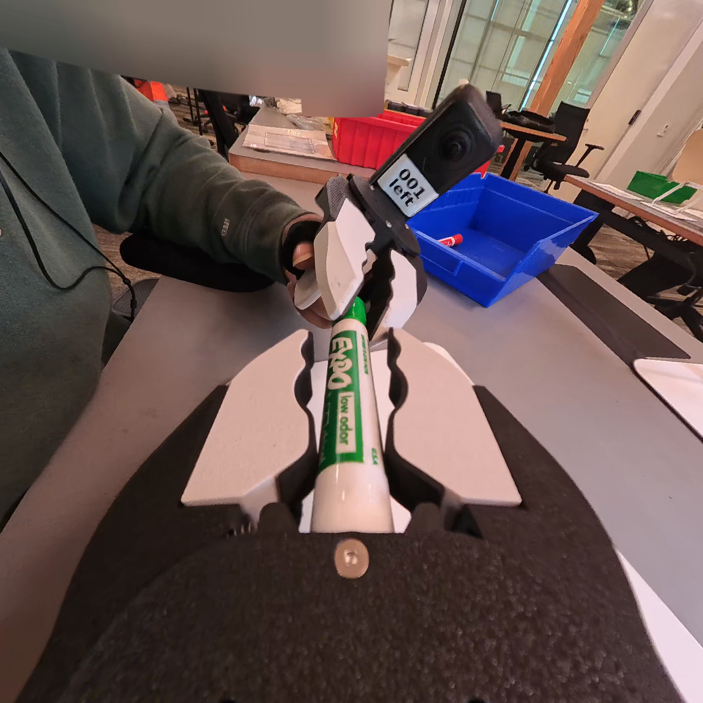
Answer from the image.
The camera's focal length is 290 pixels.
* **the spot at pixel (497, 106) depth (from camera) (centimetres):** 315.0
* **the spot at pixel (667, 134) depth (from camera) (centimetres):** 368.4
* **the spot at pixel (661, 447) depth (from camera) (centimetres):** 28.0
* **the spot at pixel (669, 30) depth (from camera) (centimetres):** 343.8
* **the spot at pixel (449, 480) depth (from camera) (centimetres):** 6.6
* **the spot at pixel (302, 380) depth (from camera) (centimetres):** 9.9
